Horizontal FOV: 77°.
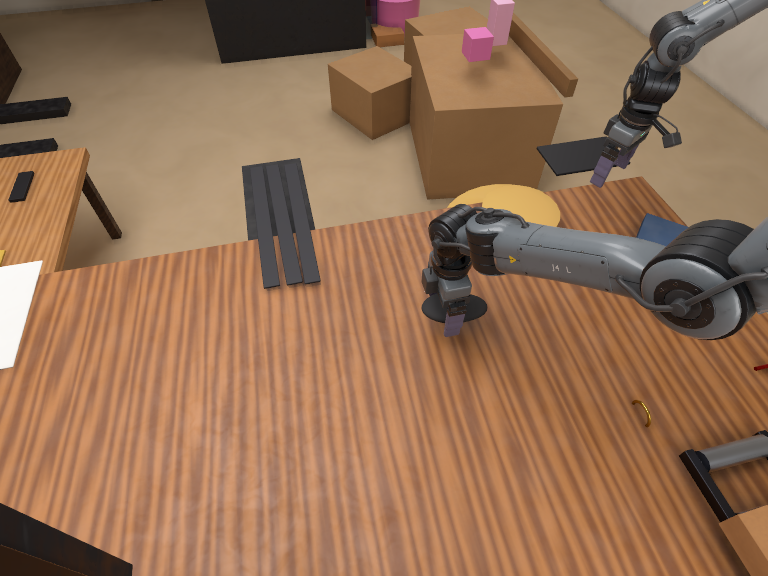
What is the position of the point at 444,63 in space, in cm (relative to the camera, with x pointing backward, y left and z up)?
(-227.0, -28.4, 105.4)

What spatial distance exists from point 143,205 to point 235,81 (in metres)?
1.215

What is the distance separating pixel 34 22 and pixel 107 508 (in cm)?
436.0

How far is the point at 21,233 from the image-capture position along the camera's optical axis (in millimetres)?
1612

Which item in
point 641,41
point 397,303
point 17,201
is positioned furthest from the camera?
point 641,41

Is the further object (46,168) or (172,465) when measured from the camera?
(46,168)

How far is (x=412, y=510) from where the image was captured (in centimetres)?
75.6

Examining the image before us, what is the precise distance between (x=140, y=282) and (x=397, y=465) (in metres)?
0.677

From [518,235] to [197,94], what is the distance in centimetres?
295.7

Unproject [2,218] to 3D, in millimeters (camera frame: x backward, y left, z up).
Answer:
(-1658, 1308, 238)

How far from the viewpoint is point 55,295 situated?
3.365 ft

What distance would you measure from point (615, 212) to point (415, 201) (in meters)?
1.281

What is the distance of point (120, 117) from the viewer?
284.9 centimetres

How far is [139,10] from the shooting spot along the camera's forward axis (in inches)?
150.09

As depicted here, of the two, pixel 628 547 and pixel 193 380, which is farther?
pixel 193 380

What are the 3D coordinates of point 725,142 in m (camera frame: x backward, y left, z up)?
(-2.690, -1.899, 0.809)

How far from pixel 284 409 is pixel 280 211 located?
52.4cm

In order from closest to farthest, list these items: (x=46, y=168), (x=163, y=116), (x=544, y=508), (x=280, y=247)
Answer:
(x=544, y=508) → (x=280, y=247) → (x=46, y=168) → (x=163, y=116)

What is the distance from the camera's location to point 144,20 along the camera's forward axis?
3.696 meters

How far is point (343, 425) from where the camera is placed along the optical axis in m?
0.843

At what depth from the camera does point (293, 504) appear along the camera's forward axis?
76.1cm

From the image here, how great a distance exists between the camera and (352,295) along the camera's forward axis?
102.6 centimetres

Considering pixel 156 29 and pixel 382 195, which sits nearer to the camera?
pixel 382 195
